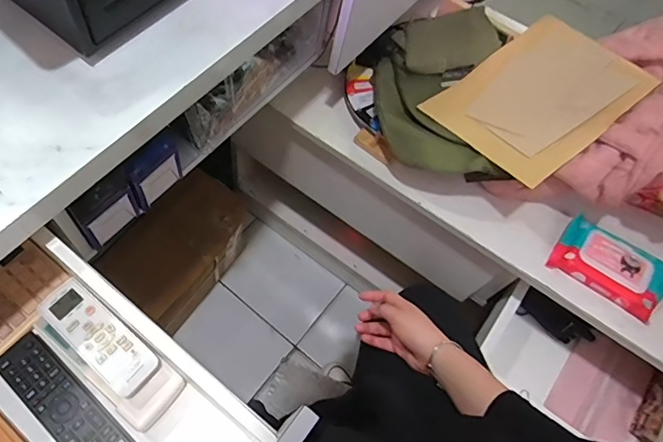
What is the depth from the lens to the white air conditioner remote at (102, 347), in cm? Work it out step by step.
Edge pixels: (54, 297), (144, 385)
Physical size across the line of sight ≈ 12.2 cm
Size in the image = √((144 − 54)² + (385 − 297)²) = 126 px
Focal length ≈ 470 px
Distance = focal length × physical size / size in the image = 470 × 12.2 / 126 = 45.5 cm
